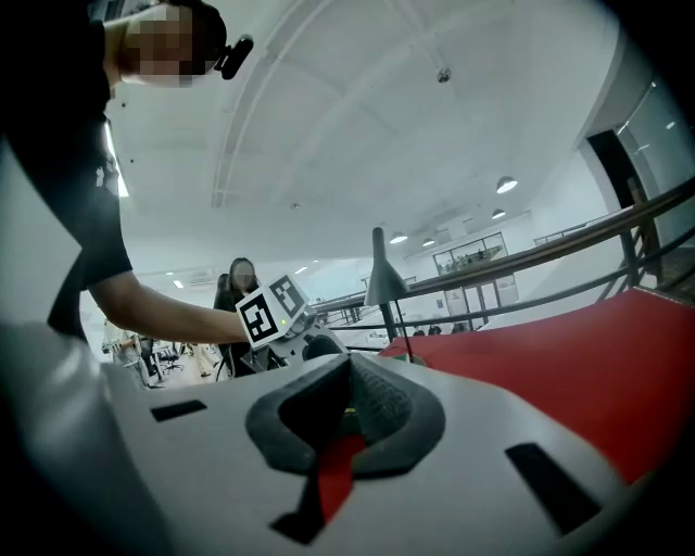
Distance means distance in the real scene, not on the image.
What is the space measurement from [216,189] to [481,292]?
9.718 metres

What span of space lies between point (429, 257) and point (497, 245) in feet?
9.846

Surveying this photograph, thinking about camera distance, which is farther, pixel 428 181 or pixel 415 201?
pixel 415 201

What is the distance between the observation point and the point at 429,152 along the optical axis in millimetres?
3080

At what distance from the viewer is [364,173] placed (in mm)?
3533

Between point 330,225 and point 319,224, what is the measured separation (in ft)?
1.207

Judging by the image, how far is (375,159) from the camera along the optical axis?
3.165m

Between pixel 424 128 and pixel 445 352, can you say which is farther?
pixel 424 128

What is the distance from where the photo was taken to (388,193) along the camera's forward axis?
4.472 m

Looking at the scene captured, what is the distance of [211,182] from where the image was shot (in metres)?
2.186

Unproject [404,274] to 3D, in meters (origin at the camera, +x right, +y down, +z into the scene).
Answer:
(2.571, 0.068, 7.327)

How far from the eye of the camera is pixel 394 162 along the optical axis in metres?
3.335

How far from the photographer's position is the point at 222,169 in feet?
6.816

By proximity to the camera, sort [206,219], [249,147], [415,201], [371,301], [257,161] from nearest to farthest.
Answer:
[371,301], [249,147], [257,161], [206,219], [415,201]

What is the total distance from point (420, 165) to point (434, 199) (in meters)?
1.917

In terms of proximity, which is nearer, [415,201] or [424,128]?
[424,128]

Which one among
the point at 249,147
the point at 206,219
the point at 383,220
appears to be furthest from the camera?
the point at 383,220

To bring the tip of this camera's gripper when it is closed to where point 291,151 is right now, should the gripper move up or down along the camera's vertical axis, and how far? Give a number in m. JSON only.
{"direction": "up", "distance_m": 2.267}

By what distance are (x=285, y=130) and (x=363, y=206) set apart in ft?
10.449

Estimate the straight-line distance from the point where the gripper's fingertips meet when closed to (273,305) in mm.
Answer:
129

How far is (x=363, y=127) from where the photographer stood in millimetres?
2342

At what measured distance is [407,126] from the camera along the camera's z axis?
239.0 cm

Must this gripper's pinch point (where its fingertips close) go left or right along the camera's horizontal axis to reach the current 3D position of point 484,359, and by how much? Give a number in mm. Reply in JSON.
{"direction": "right", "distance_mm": 440}

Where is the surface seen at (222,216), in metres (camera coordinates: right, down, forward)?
(-2.821, -1.250, 3.017)

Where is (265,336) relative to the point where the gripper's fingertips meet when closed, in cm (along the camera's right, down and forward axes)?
(-10.4, 3.2, 9.1)

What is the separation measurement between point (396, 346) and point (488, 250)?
24.577 feet

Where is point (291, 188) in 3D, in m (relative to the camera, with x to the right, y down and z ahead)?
(-1.320, -1.950, 3.435)
